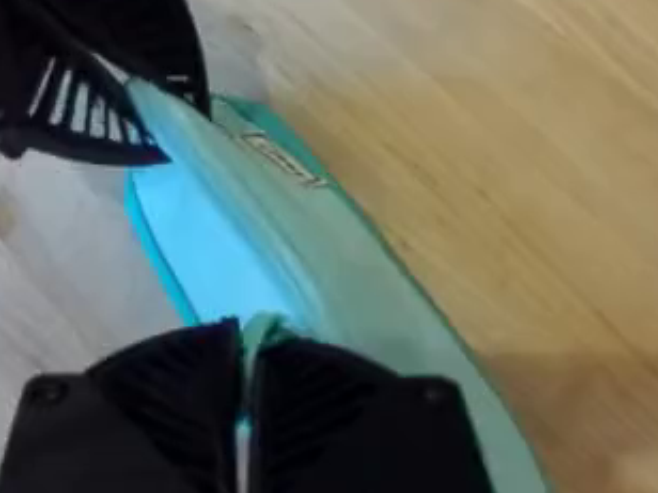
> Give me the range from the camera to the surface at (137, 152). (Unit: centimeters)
25.2
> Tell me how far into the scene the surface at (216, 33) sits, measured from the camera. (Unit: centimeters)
34.6
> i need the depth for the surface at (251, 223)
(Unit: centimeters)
22.9
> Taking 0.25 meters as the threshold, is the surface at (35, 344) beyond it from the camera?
Yep
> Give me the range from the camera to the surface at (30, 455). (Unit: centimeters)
12.5
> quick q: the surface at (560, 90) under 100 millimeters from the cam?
Nope
